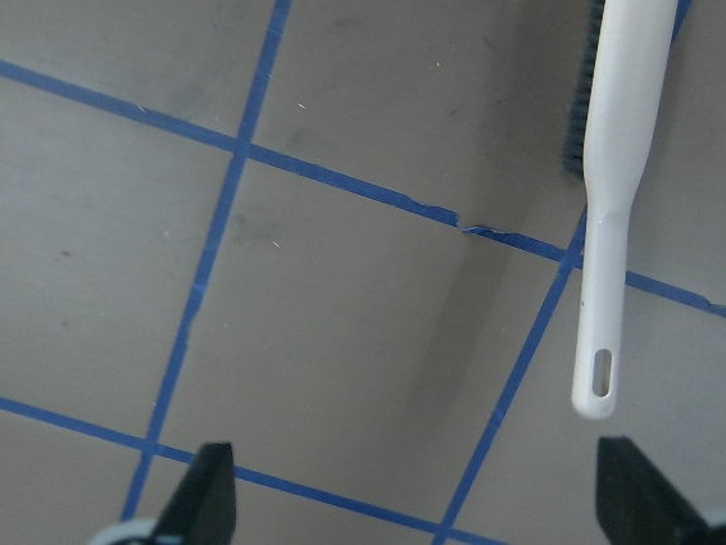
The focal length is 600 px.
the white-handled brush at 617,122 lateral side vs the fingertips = right
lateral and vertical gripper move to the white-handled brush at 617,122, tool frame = 0.128 m right, 0.105 m up
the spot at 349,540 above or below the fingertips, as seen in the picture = below
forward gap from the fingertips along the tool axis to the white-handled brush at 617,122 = 0.190 m
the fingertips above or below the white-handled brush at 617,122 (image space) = below
